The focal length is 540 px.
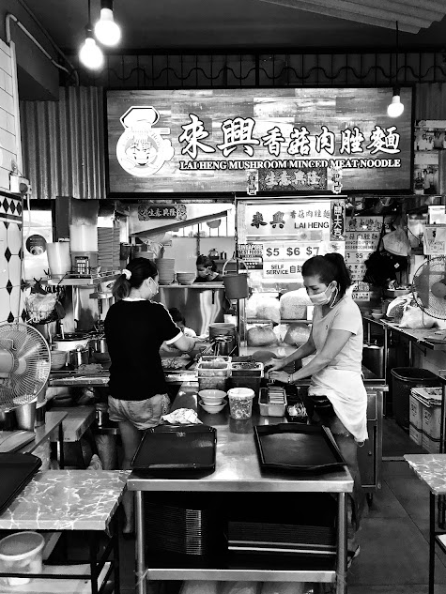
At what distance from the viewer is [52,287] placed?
4947 millimetres

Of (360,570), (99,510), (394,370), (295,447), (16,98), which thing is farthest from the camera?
(394,370)

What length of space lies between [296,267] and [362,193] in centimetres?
106

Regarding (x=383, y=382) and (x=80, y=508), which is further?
(x=383, y=382)

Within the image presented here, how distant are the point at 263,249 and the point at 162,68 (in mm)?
2449

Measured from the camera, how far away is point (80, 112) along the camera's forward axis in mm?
5076

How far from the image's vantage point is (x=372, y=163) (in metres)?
5.03

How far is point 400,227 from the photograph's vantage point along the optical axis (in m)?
6.74

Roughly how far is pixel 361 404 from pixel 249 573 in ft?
4.41

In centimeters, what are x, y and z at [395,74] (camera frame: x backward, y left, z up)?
(-548, -174, 225)

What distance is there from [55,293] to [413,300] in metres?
3.84

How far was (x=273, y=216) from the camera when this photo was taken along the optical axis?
4.67 meters

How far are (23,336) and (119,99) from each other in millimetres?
3003

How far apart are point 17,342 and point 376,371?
2.82m

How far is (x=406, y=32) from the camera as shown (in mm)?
5154

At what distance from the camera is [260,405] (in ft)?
9.97

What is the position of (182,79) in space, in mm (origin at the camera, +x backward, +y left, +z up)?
(-5655, 420, 2268)

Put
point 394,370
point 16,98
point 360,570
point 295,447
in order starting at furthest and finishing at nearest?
point 394,370 → point 16,98 → point 360,570 → point 295,447

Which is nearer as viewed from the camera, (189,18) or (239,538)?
(239,538)

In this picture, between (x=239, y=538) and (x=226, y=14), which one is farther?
(x=226, y=14)

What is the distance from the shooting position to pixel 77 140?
16.6 feet

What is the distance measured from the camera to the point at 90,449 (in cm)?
435

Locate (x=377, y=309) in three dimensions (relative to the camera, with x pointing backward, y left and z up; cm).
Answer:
(-726, -207, -16)
